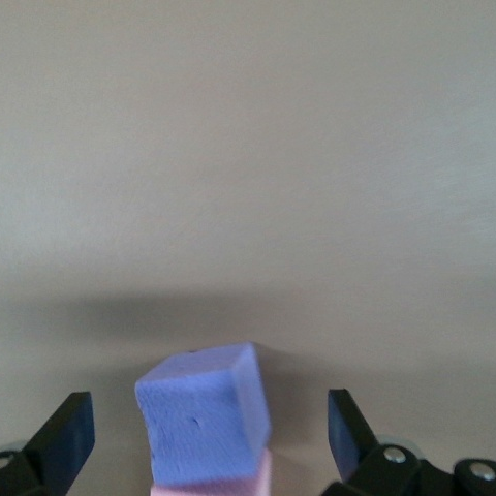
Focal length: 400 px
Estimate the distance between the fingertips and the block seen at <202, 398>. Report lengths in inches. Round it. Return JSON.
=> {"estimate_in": 1}
